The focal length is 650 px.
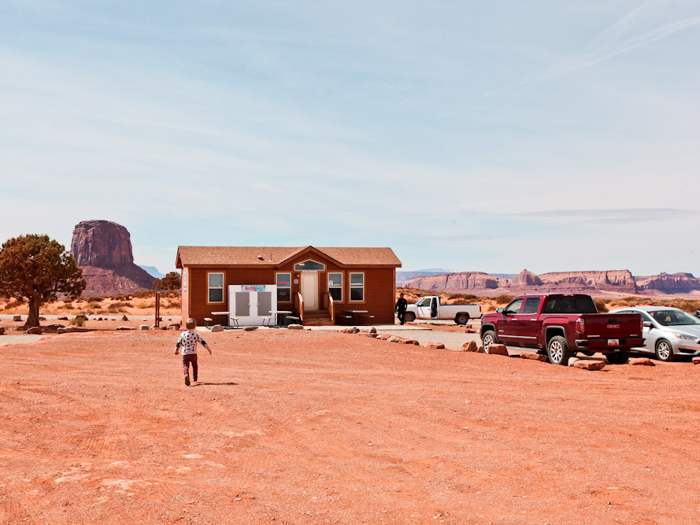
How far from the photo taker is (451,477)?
21.9 ft

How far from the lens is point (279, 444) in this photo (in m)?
8.05

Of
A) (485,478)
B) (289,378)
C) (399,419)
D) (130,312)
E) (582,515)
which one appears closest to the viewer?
(582,515)

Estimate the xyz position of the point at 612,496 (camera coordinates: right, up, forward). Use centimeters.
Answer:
(247, -220, 602)

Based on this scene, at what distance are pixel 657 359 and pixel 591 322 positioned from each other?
2965 millimetres

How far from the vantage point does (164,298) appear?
6951cm

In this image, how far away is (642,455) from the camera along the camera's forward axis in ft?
24.1

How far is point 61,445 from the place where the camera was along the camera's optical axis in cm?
802

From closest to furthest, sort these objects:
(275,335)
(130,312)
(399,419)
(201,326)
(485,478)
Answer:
(485,478)
(399,419)
(275,335)
(201,326)
(130,312)

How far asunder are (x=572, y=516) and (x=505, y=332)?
1322 centimetres

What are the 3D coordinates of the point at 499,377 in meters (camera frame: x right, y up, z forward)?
(3.21, -2.46, 13.77)

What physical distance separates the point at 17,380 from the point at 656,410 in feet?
38.9

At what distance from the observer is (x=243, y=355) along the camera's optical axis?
1889cm

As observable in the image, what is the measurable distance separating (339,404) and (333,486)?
414 centimetres

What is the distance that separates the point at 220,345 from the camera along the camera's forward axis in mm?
21099

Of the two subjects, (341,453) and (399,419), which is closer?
(341,453)

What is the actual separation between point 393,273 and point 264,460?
2842 centimetres

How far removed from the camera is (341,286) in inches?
1356

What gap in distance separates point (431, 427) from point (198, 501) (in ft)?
12.8

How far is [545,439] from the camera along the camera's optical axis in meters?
8.03

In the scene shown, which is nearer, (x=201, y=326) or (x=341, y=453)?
(x=341, y=453)

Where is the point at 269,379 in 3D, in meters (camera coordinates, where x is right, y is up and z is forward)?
(-1.68, -2.45, 13.52)

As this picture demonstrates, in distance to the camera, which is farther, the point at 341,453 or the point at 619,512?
the point at 341,453
